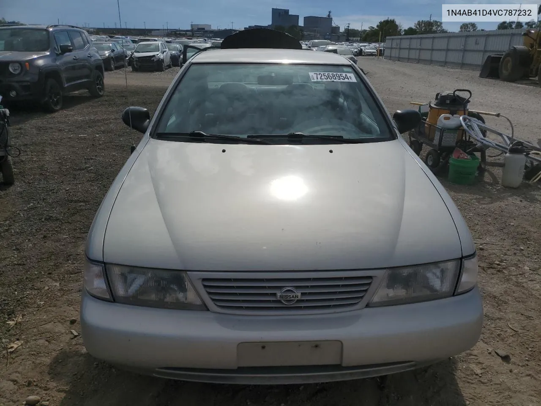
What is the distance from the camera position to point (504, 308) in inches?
117

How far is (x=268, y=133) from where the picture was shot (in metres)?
2.80

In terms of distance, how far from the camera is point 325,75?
10.5 ft

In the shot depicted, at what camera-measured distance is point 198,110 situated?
2953 millimetres

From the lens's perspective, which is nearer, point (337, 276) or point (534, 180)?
point (337, 276)

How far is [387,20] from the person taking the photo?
255 feet

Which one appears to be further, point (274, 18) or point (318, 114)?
point (274, 18)

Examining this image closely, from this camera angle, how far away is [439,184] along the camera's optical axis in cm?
238

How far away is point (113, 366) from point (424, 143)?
514 cm

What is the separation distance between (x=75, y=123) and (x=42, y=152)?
2.36m

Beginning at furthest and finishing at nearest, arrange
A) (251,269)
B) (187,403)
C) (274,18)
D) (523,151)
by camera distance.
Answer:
1. (274,18)
2. (523,151)
3. (187,403)
4. (251,269)

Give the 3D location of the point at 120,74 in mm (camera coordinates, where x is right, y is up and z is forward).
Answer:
(-6789, 5796, 19875)

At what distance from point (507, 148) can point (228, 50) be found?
3.80m

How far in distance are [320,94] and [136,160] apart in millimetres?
1348

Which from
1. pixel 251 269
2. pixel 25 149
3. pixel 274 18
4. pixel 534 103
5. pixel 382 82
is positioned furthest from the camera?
pixel 274 18

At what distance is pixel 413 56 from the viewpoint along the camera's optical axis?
3475cm

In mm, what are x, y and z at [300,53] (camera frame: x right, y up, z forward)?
(248, 1227, 3613)

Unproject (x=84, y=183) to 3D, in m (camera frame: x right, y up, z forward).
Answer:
(-2.21, 0.23, 5.22)

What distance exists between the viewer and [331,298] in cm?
180

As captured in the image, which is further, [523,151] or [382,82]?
[382,82]

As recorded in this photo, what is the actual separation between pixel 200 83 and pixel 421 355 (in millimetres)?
2306

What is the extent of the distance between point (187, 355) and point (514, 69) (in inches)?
728

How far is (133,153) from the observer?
272cm
